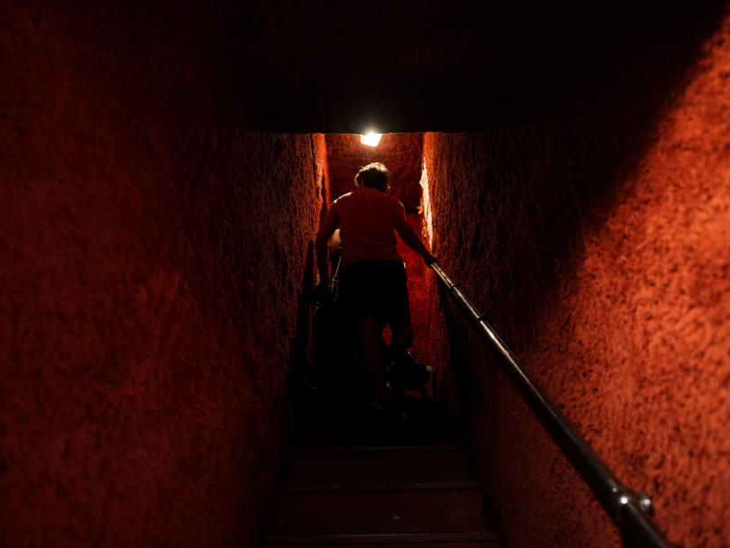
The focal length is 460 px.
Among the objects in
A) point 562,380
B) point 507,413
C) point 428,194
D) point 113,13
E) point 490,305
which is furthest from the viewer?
point 428,194

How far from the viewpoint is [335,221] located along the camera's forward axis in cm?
266

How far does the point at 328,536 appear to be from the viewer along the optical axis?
5.38 ft

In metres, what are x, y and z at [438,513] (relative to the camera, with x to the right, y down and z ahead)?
(0.29, 0.93, 1.79)

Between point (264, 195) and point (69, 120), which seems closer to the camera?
point (69, 120)

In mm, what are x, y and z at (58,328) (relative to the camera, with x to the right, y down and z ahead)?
(-398, 71, 626)

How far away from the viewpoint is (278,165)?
7.41 feet

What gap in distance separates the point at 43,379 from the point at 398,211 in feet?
7.25

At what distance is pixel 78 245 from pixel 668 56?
95 cm

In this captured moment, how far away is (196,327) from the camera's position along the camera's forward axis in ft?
3.61

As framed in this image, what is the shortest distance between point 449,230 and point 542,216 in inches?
69.1

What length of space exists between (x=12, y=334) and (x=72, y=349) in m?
0.11

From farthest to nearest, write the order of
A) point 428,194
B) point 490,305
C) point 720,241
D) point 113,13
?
point 428,194, point 490,305, point 113,13, point 720,241

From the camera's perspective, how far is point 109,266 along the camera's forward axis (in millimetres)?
752

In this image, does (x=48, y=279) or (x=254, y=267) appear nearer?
(x=48, y=279)

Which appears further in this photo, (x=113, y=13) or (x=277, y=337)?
(x=277, y=337)

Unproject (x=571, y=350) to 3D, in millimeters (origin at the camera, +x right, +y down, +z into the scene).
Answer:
(501, 184, 1095)

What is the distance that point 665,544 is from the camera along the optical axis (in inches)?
26.0

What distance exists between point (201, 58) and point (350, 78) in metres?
0.41

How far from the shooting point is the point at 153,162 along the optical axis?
922 millimetres

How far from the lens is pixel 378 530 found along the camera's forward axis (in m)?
1.72

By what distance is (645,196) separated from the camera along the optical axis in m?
0.78

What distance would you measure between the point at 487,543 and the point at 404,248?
3.67 meters
